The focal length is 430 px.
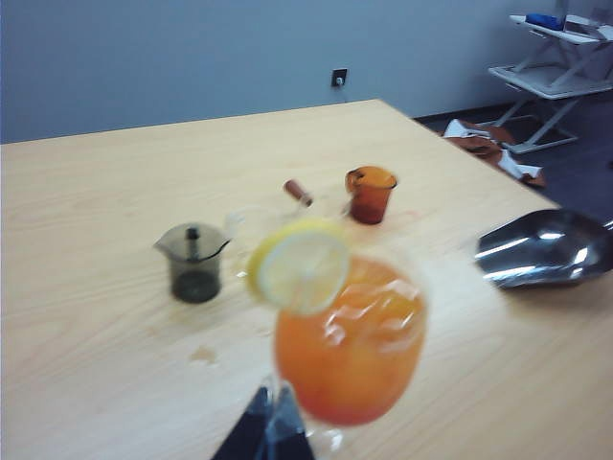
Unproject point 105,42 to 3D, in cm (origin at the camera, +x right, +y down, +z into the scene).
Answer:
(-75.5, -68.1, 158.0)

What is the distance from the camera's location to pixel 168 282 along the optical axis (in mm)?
459

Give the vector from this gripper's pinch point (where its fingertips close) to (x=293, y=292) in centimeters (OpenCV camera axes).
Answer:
(0.0, -1.0, 10.2)

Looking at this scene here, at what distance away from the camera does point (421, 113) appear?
9.508 feet

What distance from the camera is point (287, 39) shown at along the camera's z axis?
2030 mm

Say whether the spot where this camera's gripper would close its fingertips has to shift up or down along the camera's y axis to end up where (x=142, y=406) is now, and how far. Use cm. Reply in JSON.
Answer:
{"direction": "down", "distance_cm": 10.2}

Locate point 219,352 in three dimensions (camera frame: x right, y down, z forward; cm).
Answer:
(-8.7, 11.1, 39.8)

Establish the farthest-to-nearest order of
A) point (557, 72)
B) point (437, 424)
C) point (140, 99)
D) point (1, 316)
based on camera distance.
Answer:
point (557, 72)
point (140, 99)
point (1, 316)
point (437, 424)

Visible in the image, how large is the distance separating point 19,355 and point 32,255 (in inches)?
5.19

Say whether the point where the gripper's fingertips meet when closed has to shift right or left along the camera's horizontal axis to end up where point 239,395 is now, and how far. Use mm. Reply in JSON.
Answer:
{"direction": "left", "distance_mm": 54}

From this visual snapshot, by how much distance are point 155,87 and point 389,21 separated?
1269 mm

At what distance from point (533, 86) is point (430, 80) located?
23.90 inches

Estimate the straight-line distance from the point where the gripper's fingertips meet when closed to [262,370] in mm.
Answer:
309

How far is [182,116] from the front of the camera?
6.391 feet

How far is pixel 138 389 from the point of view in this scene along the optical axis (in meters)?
0.36

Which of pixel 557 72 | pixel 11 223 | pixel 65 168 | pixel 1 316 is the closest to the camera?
pixel 1 316

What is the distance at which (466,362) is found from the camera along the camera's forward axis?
0.43m

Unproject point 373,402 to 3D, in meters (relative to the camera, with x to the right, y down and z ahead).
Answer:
(0.027, 0.080, 0.203)

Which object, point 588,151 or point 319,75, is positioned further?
point 588,151

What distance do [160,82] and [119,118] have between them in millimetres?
222

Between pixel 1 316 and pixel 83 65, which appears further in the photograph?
pixel 83 65

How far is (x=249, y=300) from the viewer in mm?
453

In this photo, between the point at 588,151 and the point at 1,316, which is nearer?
the point at 1,316

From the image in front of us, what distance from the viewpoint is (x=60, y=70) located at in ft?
5.10

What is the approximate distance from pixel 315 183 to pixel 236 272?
0.755 ft

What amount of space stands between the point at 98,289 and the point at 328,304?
0.32m

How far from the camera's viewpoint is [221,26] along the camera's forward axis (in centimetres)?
180.2
